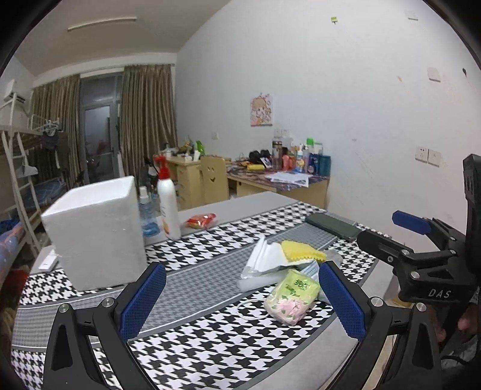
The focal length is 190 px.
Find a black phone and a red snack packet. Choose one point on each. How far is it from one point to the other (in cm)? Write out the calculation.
Black phone: at (333, 225), depth: about 46.5 cm
Red snack packet: at (201, 221), depth: about 47.9 cm
Offset in the image plane: about 35.8 cm
Depth offset = 47.9 - 46.5 = 1.4 cm
Straight-line distance = sqrt(offset in the image plane^2 + depth offset^2) = sqrt(35.8^2 + 1.4^2) = 35.8 cm
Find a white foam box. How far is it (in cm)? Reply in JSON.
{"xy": [92, 226], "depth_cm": 21.4}
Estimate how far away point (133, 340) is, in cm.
17.1
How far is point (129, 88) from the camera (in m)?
2.544
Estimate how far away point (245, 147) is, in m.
1.872
